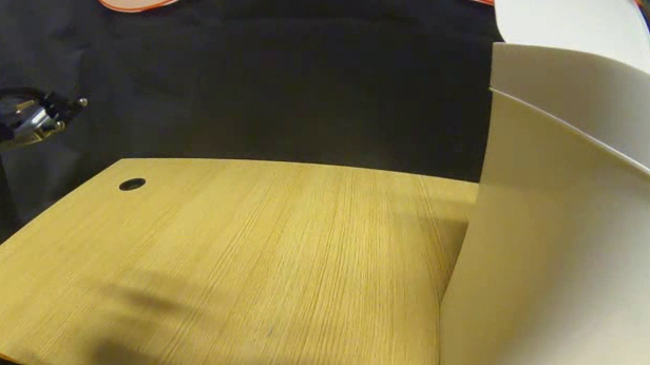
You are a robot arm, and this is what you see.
Give me the depth of the spot at pixel column 394, row 284.
(A) 354 mm
(B) 522 mm
(C) 241 mm
(D) 768 mm
A
what depth is the spot at pixel column 246, row 130 at
(A) 1305 mm
(B) 617 mm
B
Please compare the spot at pixel column 297, row 205 and the spot at pixel column 406, row 331 and say which is nearer to the camera.
(A) the spot at pixel column 297, row 205
(B) the spot at pixel column 406, row 331
B
Compute the depth of the spot at pixel column 217, row 108 in camera coordinates.
(A) 1343 mm
(B) 602 mm
(C) 899 mm
B
